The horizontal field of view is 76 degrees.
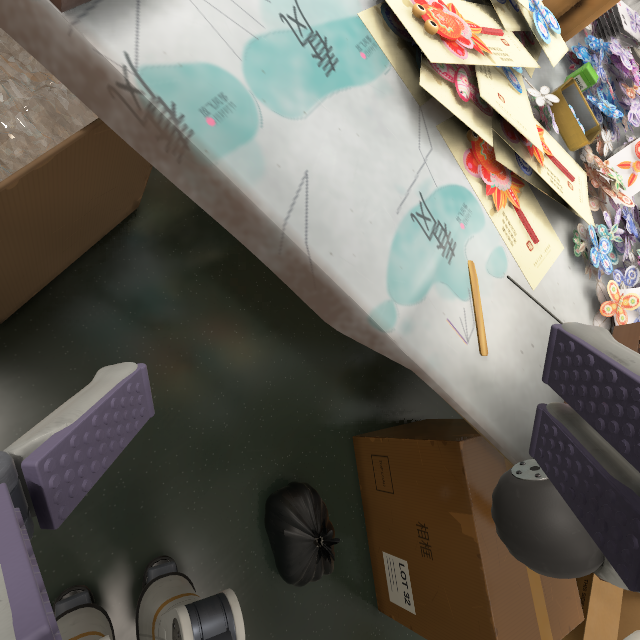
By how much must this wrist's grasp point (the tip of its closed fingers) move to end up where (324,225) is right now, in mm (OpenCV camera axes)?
(-1, -130, 343)

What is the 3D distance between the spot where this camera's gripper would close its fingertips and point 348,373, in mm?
1206

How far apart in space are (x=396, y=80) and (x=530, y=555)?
0.603 metres

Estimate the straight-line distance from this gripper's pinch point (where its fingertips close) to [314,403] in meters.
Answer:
1.130

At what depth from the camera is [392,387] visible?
1405mm

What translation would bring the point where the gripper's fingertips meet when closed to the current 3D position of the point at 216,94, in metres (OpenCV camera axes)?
(-0.115, -0.259, 0.304)

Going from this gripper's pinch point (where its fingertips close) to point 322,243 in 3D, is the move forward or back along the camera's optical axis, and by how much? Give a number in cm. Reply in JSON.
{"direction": "forward", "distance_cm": 33.6}

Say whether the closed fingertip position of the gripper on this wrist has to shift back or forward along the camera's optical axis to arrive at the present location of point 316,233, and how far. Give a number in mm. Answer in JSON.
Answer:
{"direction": "forward", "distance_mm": 334}

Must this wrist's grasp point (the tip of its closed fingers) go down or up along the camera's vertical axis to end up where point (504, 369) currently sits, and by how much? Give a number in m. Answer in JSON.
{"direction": "down", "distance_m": 0.049}

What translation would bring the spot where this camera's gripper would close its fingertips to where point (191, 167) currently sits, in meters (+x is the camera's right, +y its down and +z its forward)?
(-0.137, -0.177, 0.289)

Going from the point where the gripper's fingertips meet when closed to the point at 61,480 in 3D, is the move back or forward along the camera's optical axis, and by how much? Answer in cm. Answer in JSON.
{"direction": "back", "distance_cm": 3.8}

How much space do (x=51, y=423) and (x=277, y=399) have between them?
1100mm

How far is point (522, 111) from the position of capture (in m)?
0.678

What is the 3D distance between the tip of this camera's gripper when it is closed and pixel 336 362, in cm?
118.5

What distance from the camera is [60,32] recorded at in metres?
0.372

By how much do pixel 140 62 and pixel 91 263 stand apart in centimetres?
72.1

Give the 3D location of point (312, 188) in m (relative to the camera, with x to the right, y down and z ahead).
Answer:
(-0.009, -0.152, 0.473)

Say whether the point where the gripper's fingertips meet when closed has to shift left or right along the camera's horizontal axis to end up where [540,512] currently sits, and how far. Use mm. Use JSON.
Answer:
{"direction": "right", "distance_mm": 124}

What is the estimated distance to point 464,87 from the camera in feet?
1.968

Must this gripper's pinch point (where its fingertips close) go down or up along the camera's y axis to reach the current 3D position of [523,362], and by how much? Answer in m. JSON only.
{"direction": "down", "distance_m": 0.042}
